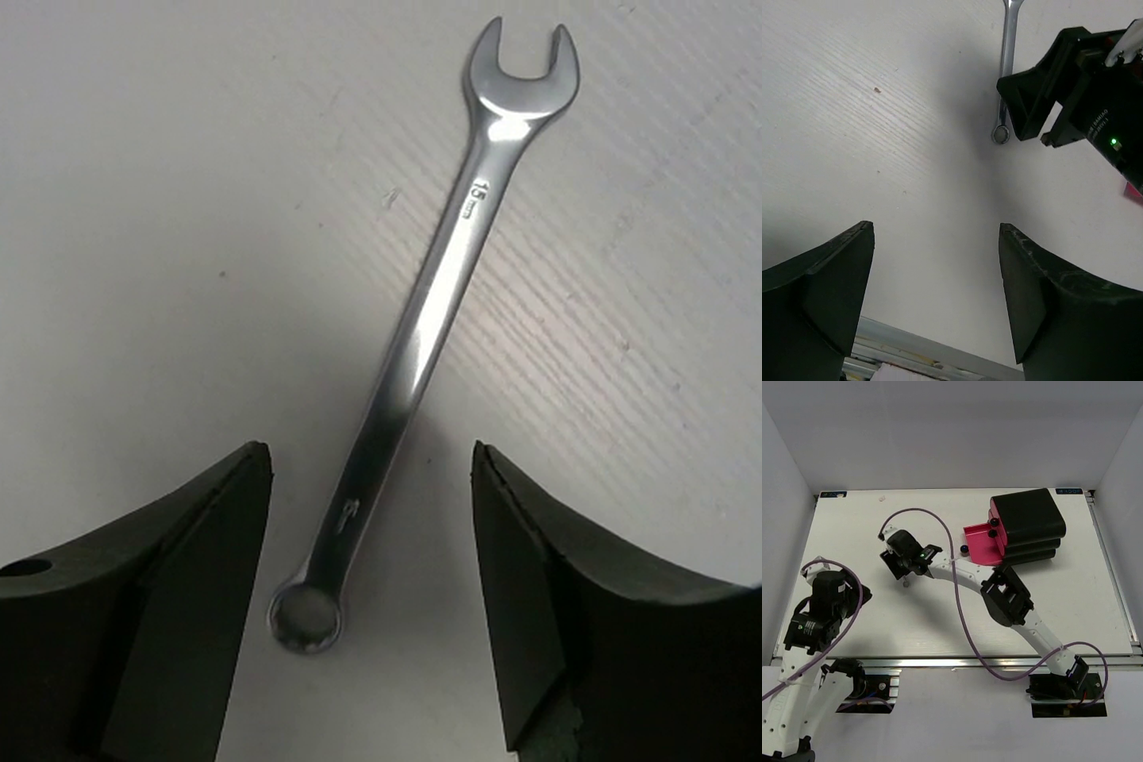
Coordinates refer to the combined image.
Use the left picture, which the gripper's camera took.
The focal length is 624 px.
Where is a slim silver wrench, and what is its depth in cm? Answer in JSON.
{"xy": [428, 340], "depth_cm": 17.5}
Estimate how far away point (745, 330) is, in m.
0.18
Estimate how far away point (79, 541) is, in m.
0.09
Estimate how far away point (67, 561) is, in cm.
7.9
